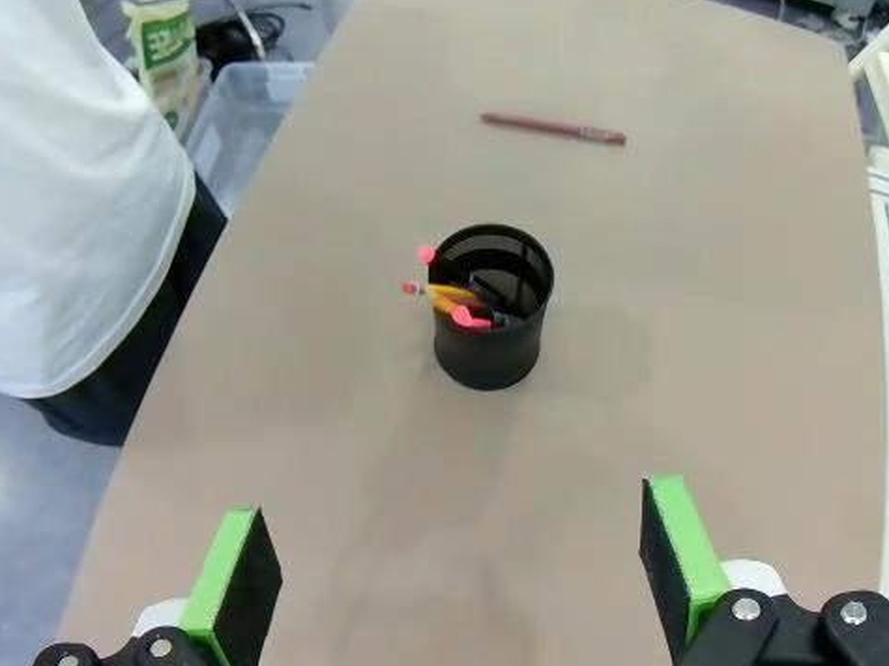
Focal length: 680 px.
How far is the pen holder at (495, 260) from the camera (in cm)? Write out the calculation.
Physical size ≈ 12.3 cm
Edge pixels: (491, 225), (491, 390)
Apparent size = 390 - 225 = 165 px
Distance from the camera = focal length * physical size / apparent size = 680 * 12.3 / 165 = 50.7 cm
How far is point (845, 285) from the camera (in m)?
0.546
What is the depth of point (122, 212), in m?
0.607
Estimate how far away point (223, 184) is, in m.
1.767
